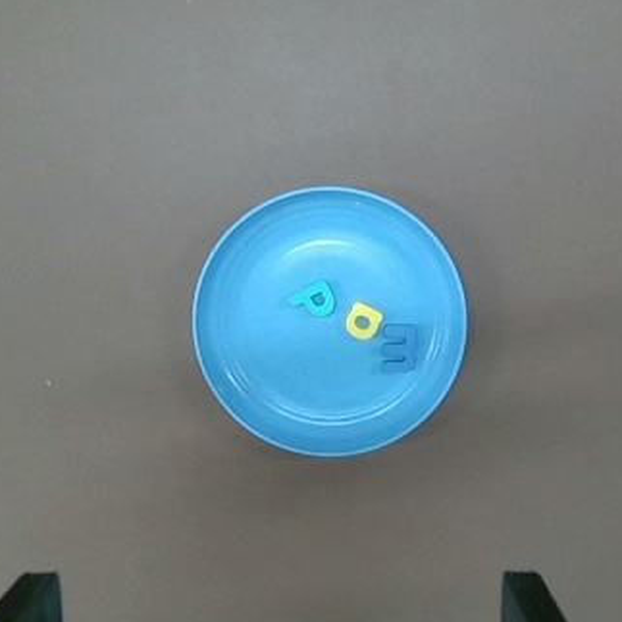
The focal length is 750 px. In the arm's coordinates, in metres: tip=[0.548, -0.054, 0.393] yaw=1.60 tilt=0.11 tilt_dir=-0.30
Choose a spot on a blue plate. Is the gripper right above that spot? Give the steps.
Blue plate: pixel (332, 303)
Going straight down, the gripper lands at: (335, 290)
Gap right in the image ~ -0.002 m
Gap up in the image ~ -0.009 m
Image right, in the arm's axes = (cos(yaw), sin(yaw)) = (cos(1.60), sin(1.60)) = (-0.029, 1.000)
Image up, in the arm's axes = (-sin(yaw), cos(yaw)) = (-1.000, -0.029)
Move = gap right * image right + gap up * image up = -0.002 * (-0.029, 1.000) + (-0.009) * (-1.000, -0.029) = (0.009, -0.002) m
Goal = tip + move = (0.548, -0.054) + (0.009, -0.002) = (0.557, -0.056) m
Length of the move = sqrt(0.009**2 + (-0.002)**2) = 0.009 m
Lined up (within 0.02 m)? 0.009 < 0.02, so yes
